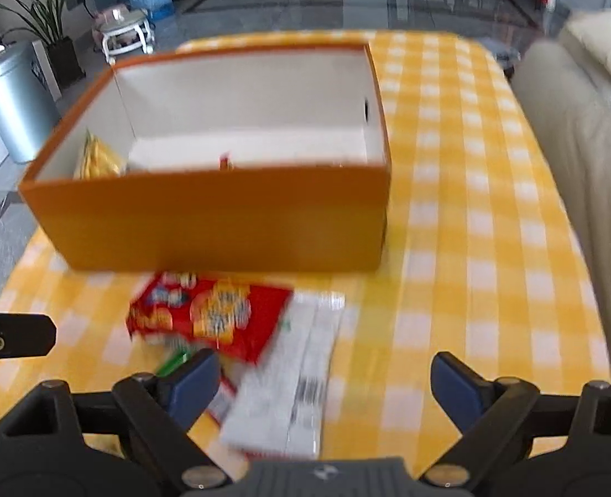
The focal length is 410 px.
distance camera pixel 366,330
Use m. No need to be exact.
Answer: 0.31
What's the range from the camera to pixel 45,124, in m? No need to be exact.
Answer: 1.21
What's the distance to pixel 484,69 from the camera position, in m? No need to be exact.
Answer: 0.58
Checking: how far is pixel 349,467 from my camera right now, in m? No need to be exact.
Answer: 0.06
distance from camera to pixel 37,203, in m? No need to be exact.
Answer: 0.29
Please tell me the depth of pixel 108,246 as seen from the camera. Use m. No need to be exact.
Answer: 0.32
